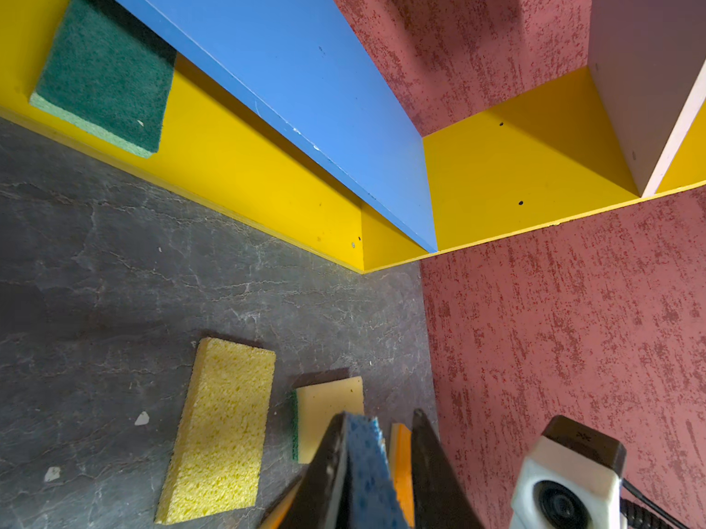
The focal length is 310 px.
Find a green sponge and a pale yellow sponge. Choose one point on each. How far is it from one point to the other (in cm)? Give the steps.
Green sponge: pixel (105, 79), depth ≈ 22.6 cm
Pale yellow sponge: pixel (213, 476), depth ≈ 24.2 cm
Offset in the image plane ≈ 29.0 cm
Depth offset = 24.2 − 22.6 = 1.6 cm
Total distance = √(offset in the image plane² + depth offset²) = √(29.0² + 1.6²) = 29.0 cm
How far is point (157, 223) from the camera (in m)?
0.264
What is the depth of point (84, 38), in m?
0.220
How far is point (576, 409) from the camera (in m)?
0.625
